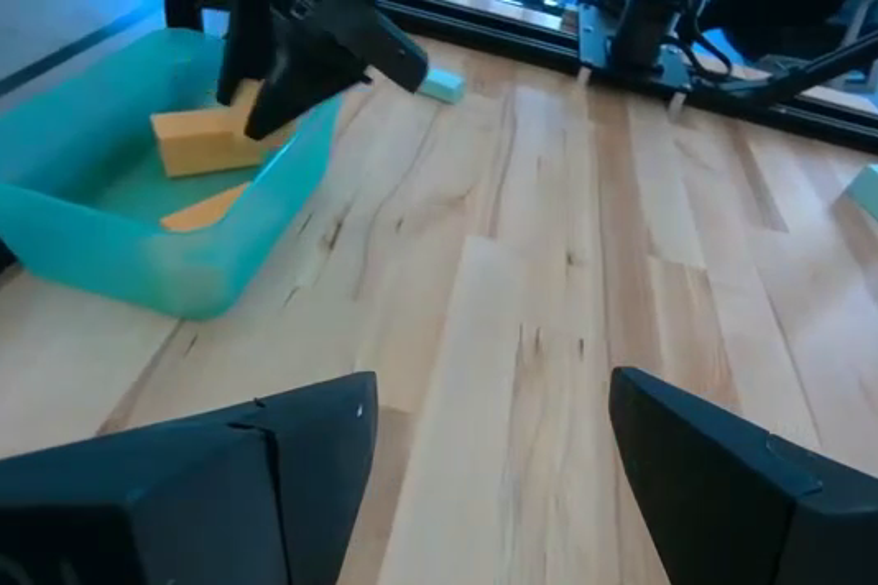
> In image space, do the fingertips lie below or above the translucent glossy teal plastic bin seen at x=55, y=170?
In the image, the fingertips are below the translucent glossy teal plastic bin seen at x=55, y=170.
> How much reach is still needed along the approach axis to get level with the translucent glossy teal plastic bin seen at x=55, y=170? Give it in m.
0.192 m.
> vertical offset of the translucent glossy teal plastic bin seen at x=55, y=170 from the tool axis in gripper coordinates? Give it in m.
The gripper should go 0.025 m up.
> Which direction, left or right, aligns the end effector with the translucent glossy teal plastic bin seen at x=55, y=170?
Going by the photo, left.
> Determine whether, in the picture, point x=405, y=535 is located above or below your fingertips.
Point x=405, y=535 appears below the fingertips in the picture.
